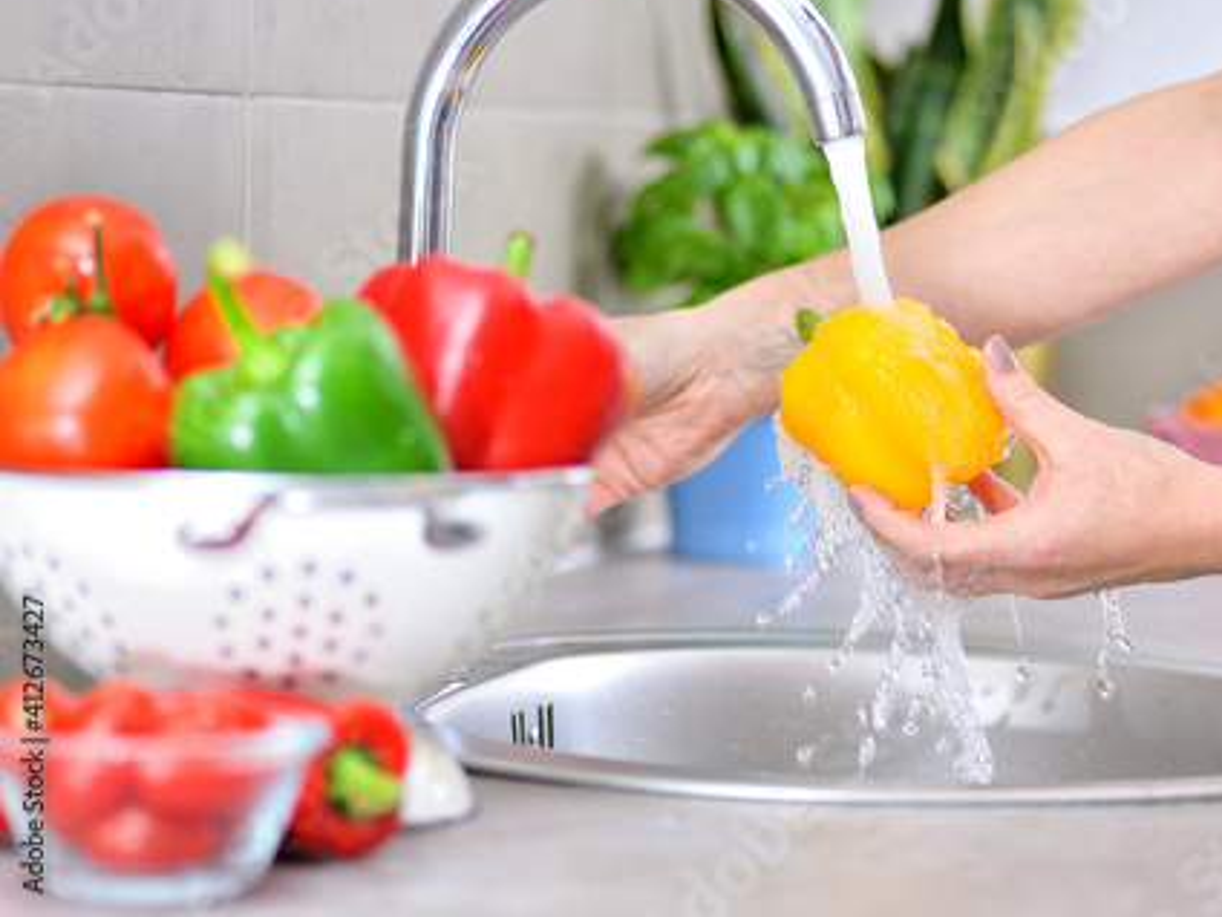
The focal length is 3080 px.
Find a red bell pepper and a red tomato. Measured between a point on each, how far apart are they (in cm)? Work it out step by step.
Red bell pepper: at (505, 361), depth ≈ 100.2 cm
Red tomato: at (211, 330), depth ≈ 104.0 cm
Gap across the image ≈ 10.3 cm
Depth gap = 104.0 - 100.2 = 3.8 cm
Distance = √(gap across the image² + depth gap²) = √(10.3² + 3.8²) = 11.0 cm
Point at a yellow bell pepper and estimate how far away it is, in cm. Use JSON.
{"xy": [892, 402], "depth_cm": 127.7}
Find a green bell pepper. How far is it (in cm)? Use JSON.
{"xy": [304, 393], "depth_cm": 95.0}
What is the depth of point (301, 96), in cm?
152.4
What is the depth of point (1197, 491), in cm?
131.4
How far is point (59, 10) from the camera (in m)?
1.285
